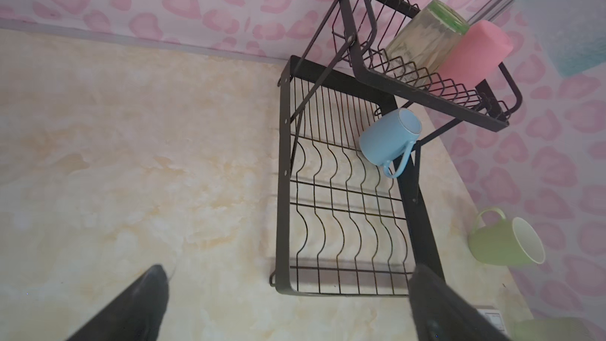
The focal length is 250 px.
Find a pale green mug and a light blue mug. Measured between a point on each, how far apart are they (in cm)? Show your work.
Pale green mug: pixel (503, 241), depth ≈ 50.4 cm
Light blue mug: pixel (389, 138), depth ≈ 48.4 cm
Gap across the image ≈ 30.8 cm
Depth gap = 50.4 - 48.4 = 2.0 cm
Total distance = √(gap across the image² + depth gap²) = √(30.8² + 2.0²) = 30.9 cm
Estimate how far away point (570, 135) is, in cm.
54.8
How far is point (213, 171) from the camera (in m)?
0.414
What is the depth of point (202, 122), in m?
0.447
